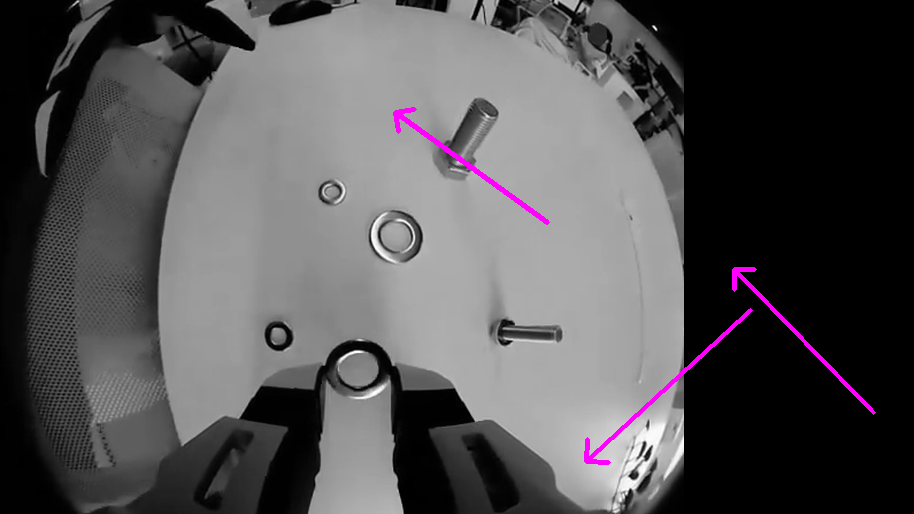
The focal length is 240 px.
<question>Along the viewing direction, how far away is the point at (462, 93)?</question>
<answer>About 0.190 m.</answer>
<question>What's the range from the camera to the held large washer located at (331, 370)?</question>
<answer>Estimated at 0.122 m.</answer>
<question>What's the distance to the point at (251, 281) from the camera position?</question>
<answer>That's 0.153 m.</answer>
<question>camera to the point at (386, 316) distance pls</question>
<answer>0.144 m.</answer>
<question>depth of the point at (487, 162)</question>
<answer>Around 0.168 m.</answer>
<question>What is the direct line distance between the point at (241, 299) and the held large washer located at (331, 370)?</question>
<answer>My estimate is 0.075 m.</answer>
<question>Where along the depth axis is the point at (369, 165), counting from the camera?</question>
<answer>Around 0.169 m.</answer>
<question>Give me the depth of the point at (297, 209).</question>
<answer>The depth is 0.163 m.</answer>
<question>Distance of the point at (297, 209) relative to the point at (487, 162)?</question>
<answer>Best guess: 0.160 m.</answer>
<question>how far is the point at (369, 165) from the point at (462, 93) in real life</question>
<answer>Close to 0.149 m.</answer>
